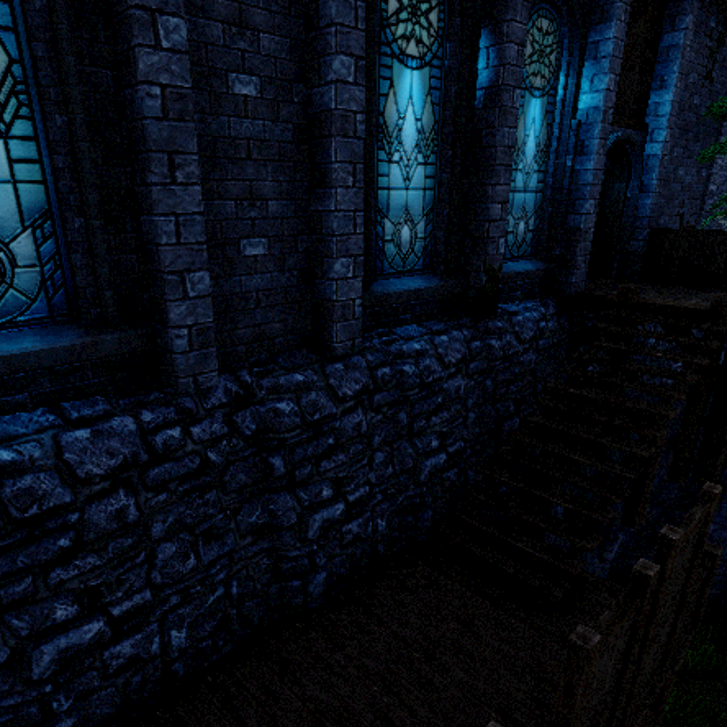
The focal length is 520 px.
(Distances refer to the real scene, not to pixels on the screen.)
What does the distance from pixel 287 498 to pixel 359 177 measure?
3668mm

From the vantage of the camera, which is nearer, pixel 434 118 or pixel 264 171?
pixel 264 171

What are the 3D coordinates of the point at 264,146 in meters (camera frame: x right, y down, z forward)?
(-1.03, -2.20, 5.56)

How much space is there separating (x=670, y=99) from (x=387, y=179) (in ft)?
25.8

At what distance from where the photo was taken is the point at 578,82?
376 inches

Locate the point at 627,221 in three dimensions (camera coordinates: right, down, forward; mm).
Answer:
(5687, -2999, 11986)

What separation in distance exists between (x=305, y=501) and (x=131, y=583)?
2035 mm

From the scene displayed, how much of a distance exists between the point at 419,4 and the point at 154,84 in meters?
3.99

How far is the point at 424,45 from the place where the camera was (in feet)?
22.8

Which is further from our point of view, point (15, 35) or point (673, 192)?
point (673, 192)

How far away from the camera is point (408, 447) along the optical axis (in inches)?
285

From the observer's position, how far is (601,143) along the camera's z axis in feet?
31.9

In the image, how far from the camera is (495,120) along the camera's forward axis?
24.9 ft

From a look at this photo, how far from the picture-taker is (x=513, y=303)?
971cm

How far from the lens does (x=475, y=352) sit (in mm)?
8224

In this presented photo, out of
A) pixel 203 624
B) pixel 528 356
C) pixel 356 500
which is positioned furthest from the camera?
pixel 528 356

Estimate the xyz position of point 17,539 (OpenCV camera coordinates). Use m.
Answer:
(-2.74, 1.39, 3.89)

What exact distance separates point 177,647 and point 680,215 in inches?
610

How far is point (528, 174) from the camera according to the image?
923 centimetres

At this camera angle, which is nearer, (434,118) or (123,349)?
(123,349)

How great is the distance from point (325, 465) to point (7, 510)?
324cm

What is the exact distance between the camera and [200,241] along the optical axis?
4.79 meters

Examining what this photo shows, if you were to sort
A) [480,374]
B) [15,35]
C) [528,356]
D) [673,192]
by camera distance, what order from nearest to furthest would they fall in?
[15,35] < [480,374] < [528,356] < [673,192]
